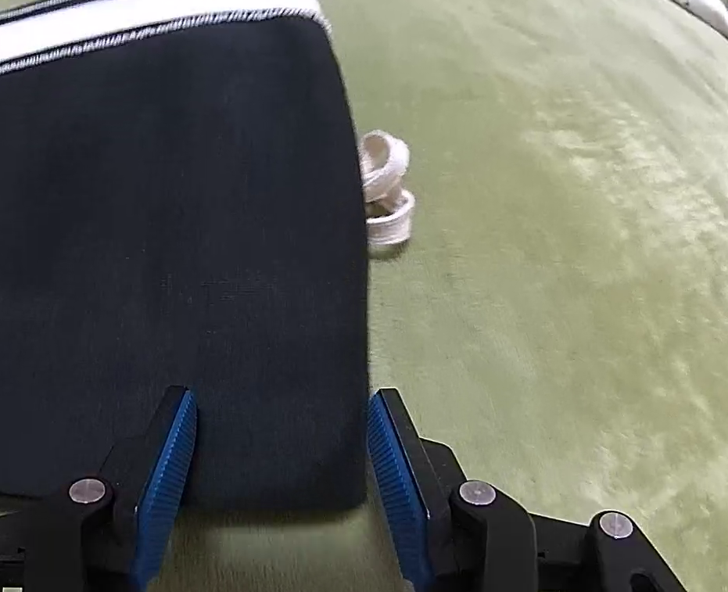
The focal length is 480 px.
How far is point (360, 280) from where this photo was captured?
0.143m

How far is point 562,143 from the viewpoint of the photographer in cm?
24.1

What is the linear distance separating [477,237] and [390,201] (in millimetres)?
42

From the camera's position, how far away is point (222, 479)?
11.5 cm

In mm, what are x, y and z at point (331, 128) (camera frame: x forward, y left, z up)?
(155, 10, 56)

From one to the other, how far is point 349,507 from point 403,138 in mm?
171

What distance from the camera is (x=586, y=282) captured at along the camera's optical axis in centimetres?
19.2

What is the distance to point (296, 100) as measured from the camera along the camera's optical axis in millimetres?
158

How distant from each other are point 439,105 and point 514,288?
0.383 feet

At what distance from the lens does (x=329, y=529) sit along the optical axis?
0.435 feet

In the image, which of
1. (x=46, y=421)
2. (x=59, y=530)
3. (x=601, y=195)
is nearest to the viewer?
(x=59, y=530)

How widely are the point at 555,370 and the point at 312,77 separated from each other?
0.140 metres

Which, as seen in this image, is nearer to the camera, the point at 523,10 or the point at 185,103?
the point at 185,103

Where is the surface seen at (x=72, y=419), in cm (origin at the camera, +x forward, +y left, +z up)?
(10.8, 7.6, -3.4)

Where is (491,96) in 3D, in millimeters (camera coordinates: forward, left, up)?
(257, -78, 114)

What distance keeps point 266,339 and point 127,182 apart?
7.2 cm

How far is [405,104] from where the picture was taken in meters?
0.243

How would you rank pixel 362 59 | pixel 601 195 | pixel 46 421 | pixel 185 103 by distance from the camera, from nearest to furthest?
pixel 46 421
pixel 185 103
pixel 601 195
pixel 362 59

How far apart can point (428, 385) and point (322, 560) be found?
0.219ft

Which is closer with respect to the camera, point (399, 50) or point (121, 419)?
point (121, 419)

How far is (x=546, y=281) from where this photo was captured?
0.190 m

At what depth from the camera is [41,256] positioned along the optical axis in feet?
0.417
